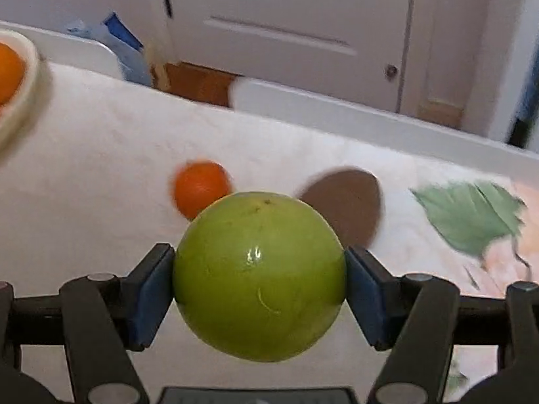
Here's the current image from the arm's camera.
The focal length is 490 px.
[request] What would you say the width of the green apple at (258, 267) is?
(1) 45 millimeters
(2) 77 millimeters
[reply] 1
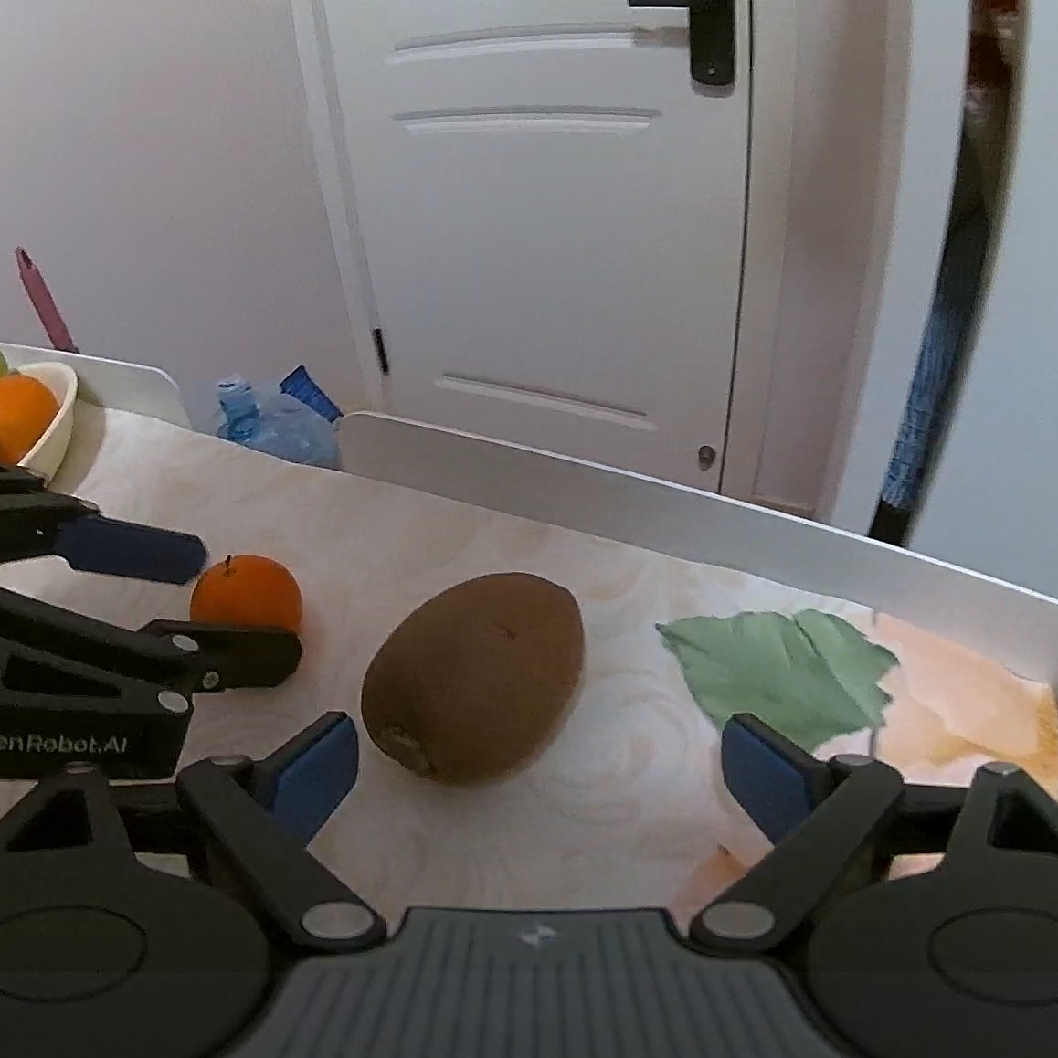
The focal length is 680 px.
[request] What would you say the width of the kiwi is?
(1) 102 millimeters
(2) 48 millimeters
(3) 219 millimeters
(4) 471 millimeters
[reply] 2
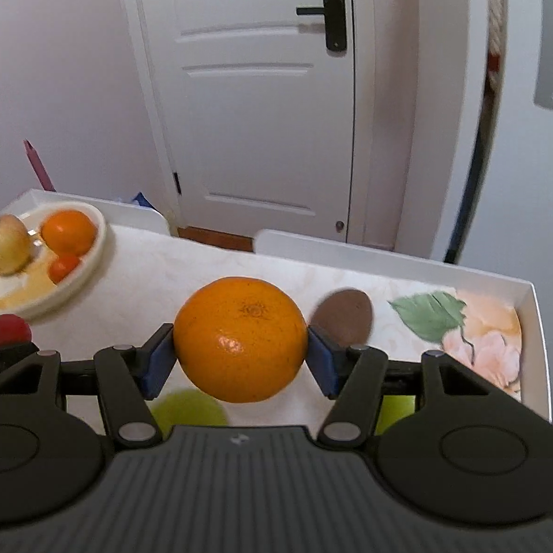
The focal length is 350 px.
[request] What would you say the width of the big orange at (240, 333) is?
(1) 80 millimeters
(2) 49 millimeters
[reply] 2
